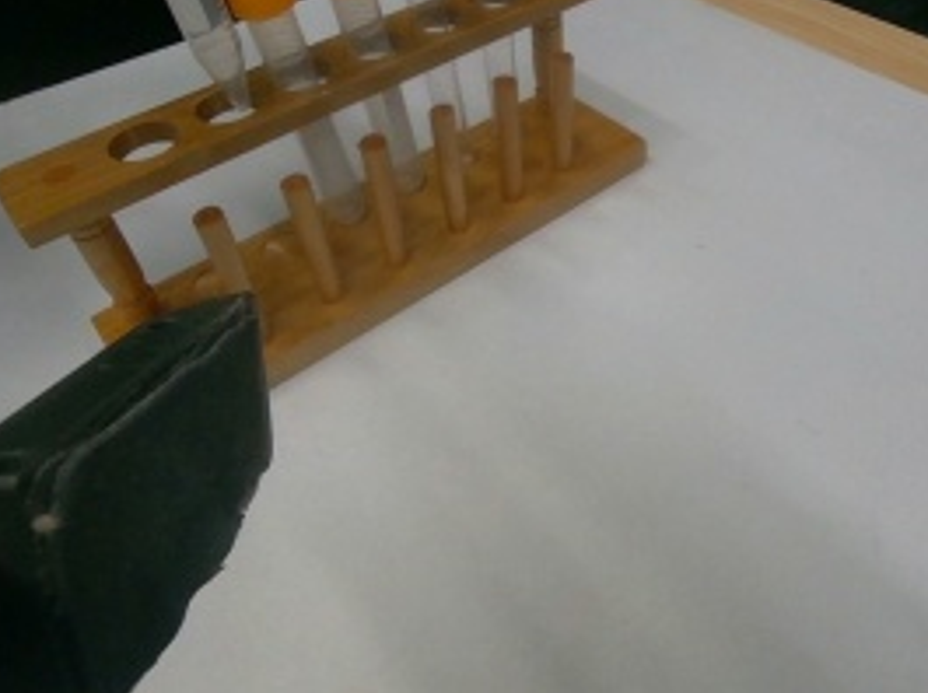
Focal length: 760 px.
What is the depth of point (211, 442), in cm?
7.4
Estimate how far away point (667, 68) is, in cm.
44.0
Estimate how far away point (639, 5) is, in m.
0.49
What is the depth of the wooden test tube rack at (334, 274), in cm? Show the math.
Actual size ≈ 19.9 cm
Opposite edges: (108, 287), (580, 101)
Apparent size = √((580 - 108)² + (287 - 101)²) = 507 px
Depth = focal length × actual size / apparent size = 760 × 19.9 / 507 = 29.8 cm
